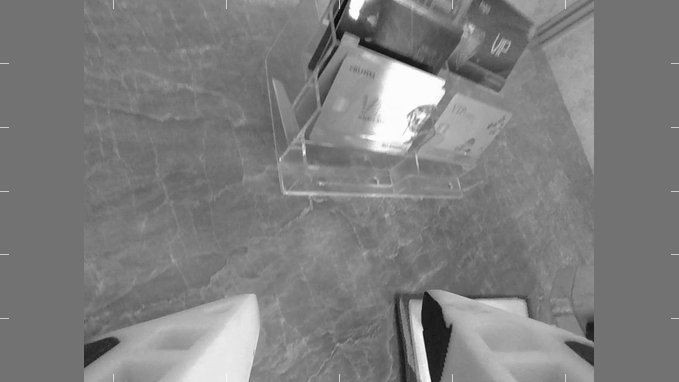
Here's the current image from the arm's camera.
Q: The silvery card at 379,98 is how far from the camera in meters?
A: 0.190
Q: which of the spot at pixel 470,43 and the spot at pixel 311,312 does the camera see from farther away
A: spot at pixel 470,43
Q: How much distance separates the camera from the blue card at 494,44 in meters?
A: 0.234
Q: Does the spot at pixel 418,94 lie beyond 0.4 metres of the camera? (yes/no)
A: no
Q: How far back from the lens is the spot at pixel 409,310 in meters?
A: 0.222
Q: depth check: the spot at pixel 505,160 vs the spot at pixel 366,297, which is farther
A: spot at pixel 505,160
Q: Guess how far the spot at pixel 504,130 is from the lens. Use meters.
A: 0.427
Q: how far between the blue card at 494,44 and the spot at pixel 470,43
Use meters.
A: 0.029
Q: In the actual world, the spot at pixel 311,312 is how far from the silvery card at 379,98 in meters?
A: 0.133
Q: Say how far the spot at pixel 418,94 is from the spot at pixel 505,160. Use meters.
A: 0.260
